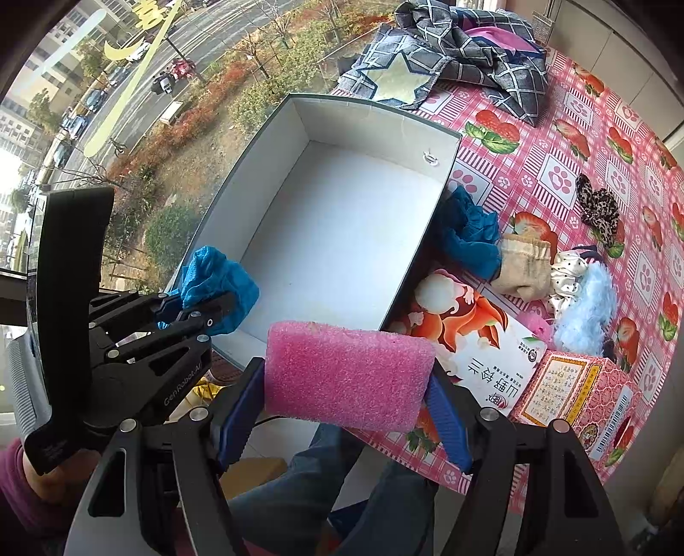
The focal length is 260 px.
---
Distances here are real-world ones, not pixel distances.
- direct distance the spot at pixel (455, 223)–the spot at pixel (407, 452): 25.1 cm
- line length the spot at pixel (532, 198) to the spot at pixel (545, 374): 23.0 cm
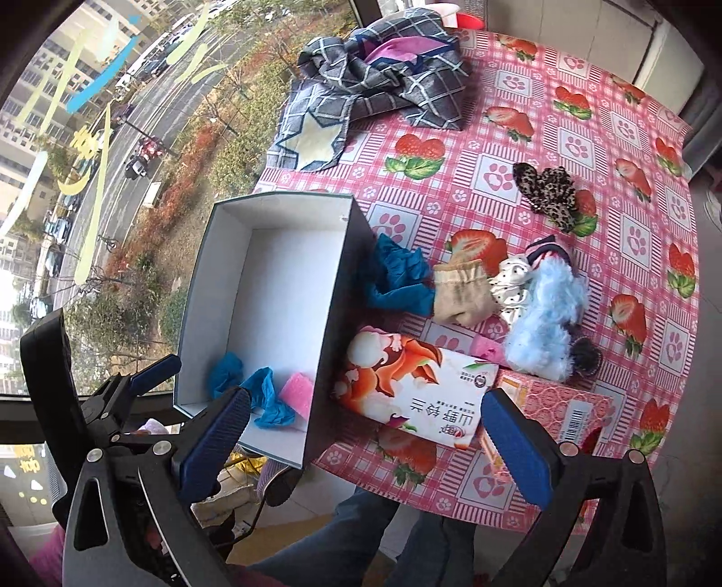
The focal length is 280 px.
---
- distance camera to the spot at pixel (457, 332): 31.3 cm
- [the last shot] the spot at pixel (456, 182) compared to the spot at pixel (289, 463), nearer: the spot at pixel (289, 463)
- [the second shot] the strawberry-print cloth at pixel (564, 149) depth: 29.7 cm
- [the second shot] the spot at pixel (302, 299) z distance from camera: 36.7 cm
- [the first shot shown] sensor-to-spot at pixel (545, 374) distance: 18.6 cm
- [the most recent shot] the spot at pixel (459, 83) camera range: 30.9 cm
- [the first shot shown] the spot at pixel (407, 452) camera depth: 24.7 cm
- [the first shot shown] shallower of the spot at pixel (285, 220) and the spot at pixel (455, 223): the spot at pixel (455, 223)
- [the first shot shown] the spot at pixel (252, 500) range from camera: 27.7 cm
